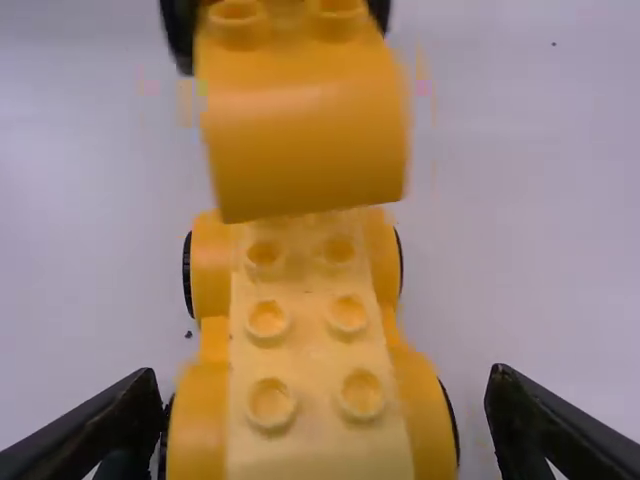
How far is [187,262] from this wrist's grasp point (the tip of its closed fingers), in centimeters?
4.8

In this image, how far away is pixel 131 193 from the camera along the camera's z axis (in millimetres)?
159

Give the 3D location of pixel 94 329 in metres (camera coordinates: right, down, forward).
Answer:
(-0.071, 0.026, 0.121)

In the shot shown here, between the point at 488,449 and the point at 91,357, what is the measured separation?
116 mm

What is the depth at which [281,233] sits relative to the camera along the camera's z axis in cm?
8.9

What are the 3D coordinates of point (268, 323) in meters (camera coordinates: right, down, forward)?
(-0.010, 0.016, 0.078)

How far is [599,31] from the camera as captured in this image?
30.3 centimetres

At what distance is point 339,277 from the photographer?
8.3cm

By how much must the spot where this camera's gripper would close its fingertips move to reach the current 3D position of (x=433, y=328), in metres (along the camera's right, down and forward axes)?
(0.036, -0.007, 0.033)

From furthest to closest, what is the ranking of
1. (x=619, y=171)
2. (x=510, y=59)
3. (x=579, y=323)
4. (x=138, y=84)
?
1. (x=510, y=59)
2. (x=138, y=84)
3. (x=619, y=171)
4. (x=579, y=323)

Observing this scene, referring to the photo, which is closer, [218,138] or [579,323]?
[218,138]

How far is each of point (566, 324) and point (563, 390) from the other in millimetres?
25

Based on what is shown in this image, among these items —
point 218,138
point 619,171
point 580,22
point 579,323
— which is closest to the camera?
point 218,138

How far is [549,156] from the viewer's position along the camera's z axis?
193 millimetres

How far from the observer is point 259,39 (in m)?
0.066

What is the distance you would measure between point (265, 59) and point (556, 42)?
30.8 centimetres

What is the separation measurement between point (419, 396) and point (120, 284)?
0.344 feet

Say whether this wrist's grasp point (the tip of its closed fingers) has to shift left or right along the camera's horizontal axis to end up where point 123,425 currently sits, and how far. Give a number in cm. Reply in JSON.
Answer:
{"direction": "left", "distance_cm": 4.0}

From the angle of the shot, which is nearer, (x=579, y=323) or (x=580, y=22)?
(x=579, y=323)

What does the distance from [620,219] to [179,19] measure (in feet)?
0.608

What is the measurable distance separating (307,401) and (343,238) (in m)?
0.036

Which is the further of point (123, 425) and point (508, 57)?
point (508, 57)

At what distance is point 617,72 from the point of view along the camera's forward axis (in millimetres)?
259

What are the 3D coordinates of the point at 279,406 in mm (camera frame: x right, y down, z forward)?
(-7, 28, 68)

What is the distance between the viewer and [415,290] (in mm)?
137

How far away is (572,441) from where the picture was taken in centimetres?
6.2

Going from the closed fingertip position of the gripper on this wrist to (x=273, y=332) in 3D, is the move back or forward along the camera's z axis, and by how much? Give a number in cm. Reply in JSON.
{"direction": "back", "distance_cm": 2.0}
